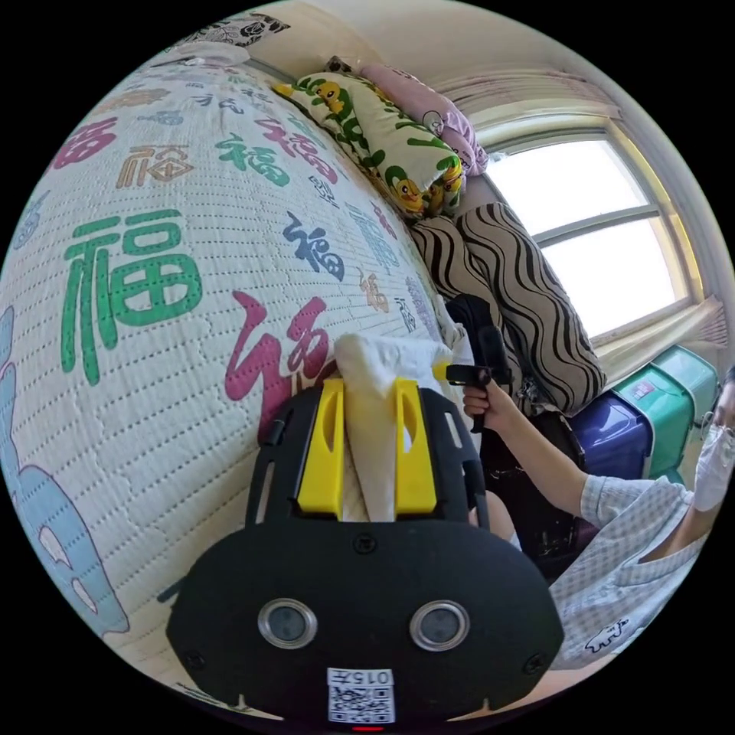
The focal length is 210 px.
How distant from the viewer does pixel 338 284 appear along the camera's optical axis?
0.23 m

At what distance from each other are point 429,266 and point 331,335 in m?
0.86

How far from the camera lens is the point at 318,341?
17.1 cm

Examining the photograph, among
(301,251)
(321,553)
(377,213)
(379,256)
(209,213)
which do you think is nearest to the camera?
(321,553)

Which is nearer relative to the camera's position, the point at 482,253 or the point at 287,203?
the point at 287,203

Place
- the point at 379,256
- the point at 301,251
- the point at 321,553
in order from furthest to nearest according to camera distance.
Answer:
the point at 379,256 → the point at 301,251 → the point at 321,553

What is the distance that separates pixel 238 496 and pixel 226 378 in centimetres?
6.4

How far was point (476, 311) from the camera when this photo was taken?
28.98 inches

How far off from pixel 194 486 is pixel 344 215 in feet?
1.32

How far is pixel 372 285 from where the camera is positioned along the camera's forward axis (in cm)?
30.1

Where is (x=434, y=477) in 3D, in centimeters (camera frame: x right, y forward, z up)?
(2.2, 6.8, -3.5)

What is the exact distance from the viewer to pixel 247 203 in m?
0.14

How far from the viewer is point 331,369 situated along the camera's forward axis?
17.4cm

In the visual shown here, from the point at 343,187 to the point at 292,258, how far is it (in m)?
0.36

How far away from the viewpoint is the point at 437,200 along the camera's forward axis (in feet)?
2.73

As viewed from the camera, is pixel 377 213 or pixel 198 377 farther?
pixel 377 213

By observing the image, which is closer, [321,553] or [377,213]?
[321,553]

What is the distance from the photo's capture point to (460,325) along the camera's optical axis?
602 mm

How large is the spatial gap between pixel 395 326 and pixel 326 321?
156 millimetres

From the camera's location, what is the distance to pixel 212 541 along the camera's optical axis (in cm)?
6.9

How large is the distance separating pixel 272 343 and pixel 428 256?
934 millimetres

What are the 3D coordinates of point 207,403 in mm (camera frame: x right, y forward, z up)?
(-84, 91, -15)

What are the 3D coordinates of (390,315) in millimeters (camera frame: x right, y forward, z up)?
(30, 316, 90)
